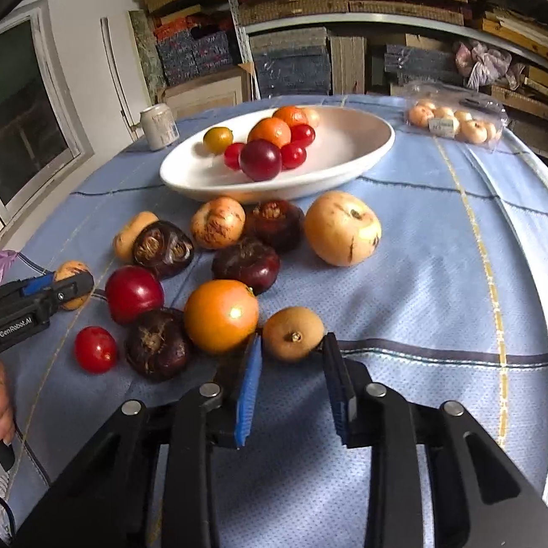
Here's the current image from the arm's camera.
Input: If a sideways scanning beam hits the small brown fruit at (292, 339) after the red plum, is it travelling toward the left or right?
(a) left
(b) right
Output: (b) right
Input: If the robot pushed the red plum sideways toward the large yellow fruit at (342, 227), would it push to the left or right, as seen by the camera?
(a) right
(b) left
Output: (a) right
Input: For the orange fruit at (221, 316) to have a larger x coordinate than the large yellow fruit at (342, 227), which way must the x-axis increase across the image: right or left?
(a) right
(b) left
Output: (b) left
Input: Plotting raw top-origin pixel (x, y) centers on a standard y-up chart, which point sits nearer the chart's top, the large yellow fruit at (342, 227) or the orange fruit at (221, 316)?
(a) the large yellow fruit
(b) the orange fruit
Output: (b) the orange fruit
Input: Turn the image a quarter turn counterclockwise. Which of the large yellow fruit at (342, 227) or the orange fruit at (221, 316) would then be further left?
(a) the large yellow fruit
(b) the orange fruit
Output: (a) the large yellow fruit
